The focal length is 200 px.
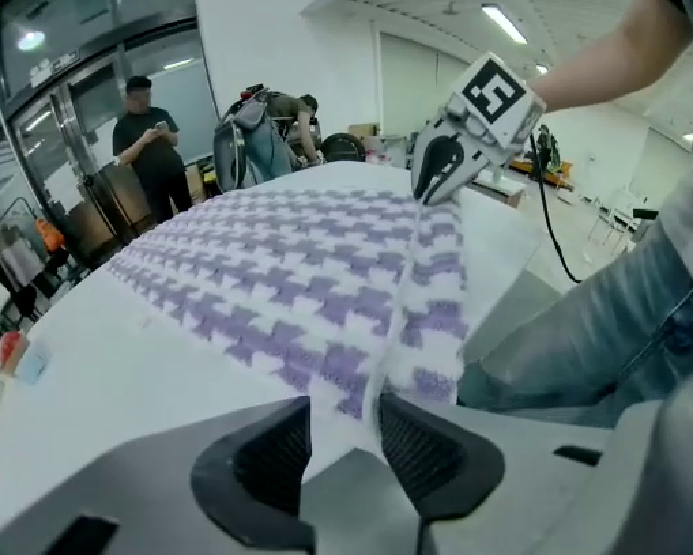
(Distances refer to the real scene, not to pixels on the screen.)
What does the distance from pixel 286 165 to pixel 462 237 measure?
149.4 centimetres

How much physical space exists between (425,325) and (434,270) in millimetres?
65

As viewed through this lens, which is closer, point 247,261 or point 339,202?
point 247,261

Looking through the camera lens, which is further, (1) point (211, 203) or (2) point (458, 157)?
(1) point (211, 203)

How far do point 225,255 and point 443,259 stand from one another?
0.257 metres

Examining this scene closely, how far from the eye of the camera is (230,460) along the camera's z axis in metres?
0.043

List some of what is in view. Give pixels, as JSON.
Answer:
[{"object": "table", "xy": [82, 385]}]

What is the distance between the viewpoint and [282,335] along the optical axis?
0.487 feet

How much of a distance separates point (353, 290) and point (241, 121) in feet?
4.947

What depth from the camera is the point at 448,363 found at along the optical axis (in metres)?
0.124

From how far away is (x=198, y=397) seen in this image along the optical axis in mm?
113

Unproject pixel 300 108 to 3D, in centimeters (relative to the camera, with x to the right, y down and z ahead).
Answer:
(-36.9, -139.8, 143.1)

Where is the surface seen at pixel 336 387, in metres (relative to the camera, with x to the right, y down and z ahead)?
(-0.006, 0.068, 0.116)

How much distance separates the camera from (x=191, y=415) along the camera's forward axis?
0.337 ft

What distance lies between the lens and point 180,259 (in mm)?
259

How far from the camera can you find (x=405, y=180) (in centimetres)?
40.8

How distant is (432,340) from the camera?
13.4cm

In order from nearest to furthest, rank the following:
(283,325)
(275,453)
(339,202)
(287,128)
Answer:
(275,453) < (283,325) < (339,202) < (287,128)
